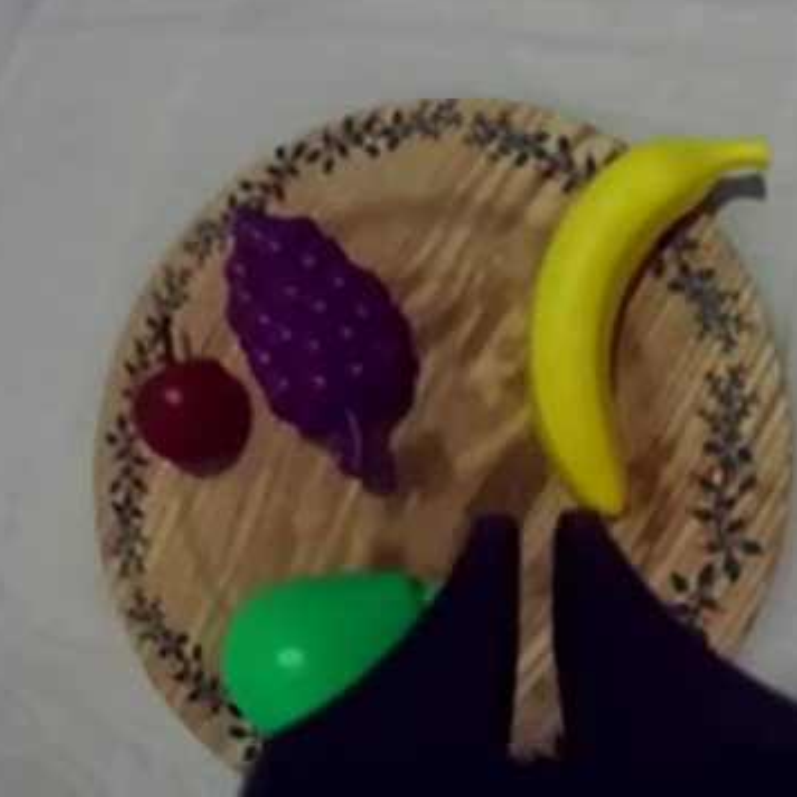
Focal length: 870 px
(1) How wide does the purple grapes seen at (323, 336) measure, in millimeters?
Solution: Best guess: 72 millimeters.
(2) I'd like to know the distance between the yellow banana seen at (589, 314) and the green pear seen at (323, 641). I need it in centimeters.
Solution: It comes to 16 centimeters.
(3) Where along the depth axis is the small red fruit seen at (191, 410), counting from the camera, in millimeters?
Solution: About 367 millimeters from the camera.
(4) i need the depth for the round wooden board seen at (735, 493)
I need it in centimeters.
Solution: Estimated at 33 centimeters.
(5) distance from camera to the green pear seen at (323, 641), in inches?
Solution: 12 inches.
